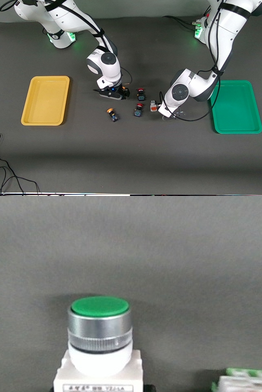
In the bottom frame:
In camera coordinates, the green button at pixel (99,344) has a depth of 5.2 in.
The point at (59,372) appears at a camera distance of 5.4 in.
From the viewpoint of this photo, the point at (212,313) is 6.2 in away.
The camera is separated from the point at (188,373) by 6.6 in.
From the green button at pixel (99,344) to the point at (74,229) it is 2.1 in.
The point at (10,334) appears at a camera distance of 6.3 in.
